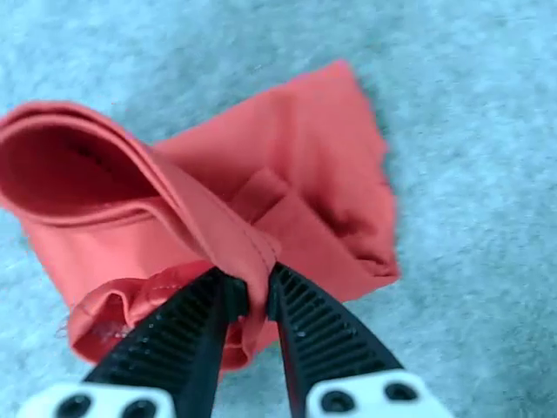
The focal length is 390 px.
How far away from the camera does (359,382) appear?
7.5 cm

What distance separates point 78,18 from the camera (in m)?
0.21

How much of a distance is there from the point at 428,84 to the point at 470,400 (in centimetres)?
18.2

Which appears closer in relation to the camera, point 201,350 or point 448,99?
point 201,350

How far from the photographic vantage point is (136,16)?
209 millimetres

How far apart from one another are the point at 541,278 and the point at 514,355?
0.05 meters

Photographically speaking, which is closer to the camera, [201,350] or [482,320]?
[201,350]

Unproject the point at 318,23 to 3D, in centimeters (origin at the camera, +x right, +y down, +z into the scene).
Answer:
(2.7, -9.7, 21.2)

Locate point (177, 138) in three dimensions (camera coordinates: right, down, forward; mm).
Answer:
(-47, -34, 206)

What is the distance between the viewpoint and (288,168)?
20.9 cm

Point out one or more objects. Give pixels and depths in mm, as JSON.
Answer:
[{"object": "red shirt", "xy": [296, 173], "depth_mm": 210}]

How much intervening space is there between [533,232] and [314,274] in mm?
129

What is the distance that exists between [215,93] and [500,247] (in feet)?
0.59

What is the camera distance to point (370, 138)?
213 mm

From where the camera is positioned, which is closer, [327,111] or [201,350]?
[201,350]

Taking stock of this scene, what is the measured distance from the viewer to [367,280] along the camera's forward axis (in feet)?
0.68

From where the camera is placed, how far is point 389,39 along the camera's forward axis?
213 mm

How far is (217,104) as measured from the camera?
21.4 cm
